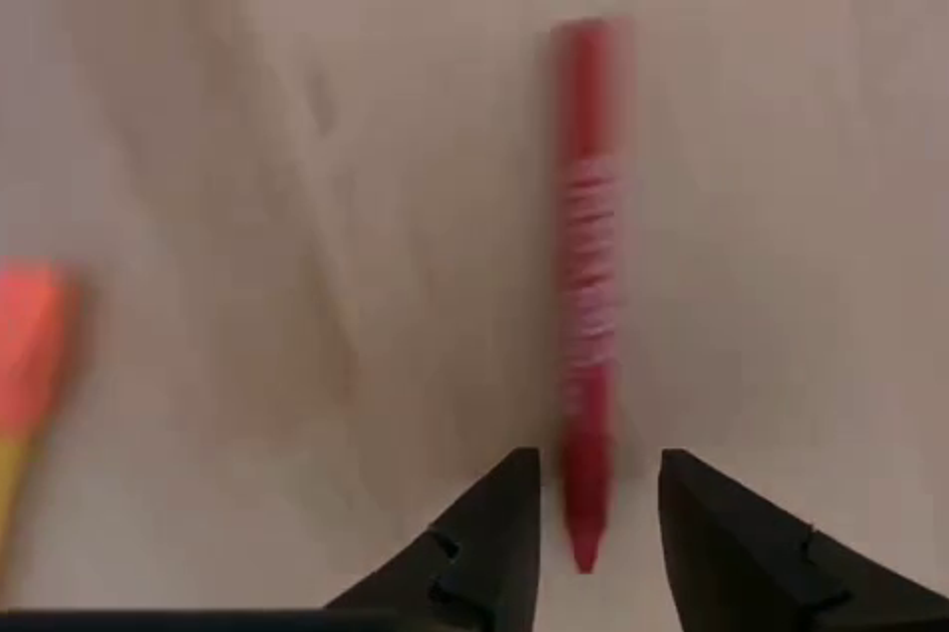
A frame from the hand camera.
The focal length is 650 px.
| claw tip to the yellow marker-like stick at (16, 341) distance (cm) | 9.3 |
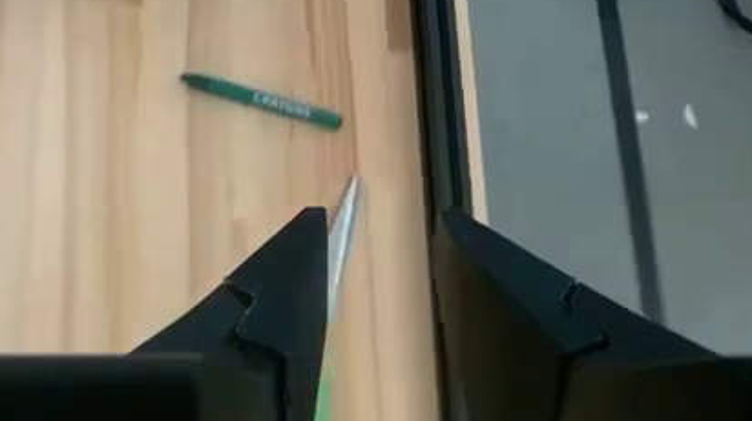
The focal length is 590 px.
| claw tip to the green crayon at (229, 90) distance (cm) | 21.2 |
